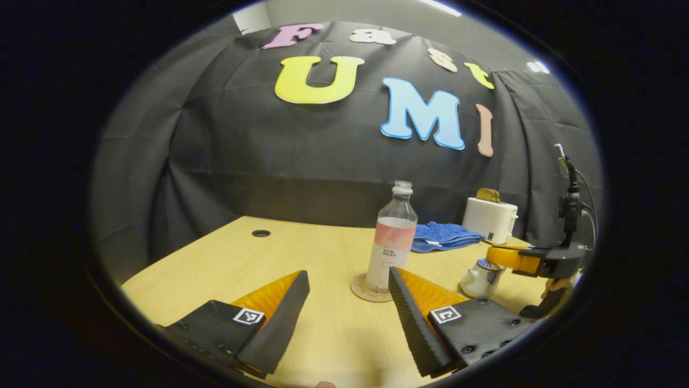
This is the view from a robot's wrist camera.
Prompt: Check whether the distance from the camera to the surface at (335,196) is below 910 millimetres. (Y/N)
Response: Y

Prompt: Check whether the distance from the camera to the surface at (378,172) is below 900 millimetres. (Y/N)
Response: Y

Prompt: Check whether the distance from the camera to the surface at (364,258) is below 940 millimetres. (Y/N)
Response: Y

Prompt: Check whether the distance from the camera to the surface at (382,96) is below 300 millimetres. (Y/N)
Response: N

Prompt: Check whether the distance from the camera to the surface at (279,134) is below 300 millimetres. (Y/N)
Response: N

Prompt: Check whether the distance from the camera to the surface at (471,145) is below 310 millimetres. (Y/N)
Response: N

